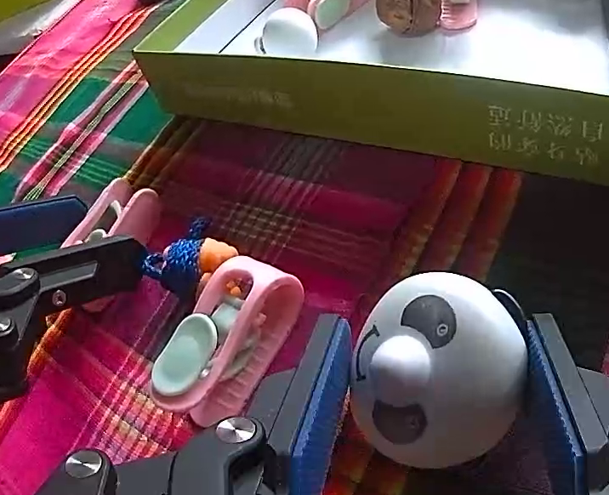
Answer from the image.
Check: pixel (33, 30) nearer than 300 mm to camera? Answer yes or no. No
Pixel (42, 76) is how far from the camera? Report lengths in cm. 33.2 cm
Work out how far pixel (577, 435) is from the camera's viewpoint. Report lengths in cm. 7.2 cm
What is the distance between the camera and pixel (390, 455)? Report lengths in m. 0.110 m
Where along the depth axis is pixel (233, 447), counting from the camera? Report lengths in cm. 8.1 cm
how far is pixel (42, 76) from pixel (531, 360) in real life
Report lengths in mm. 362 mm
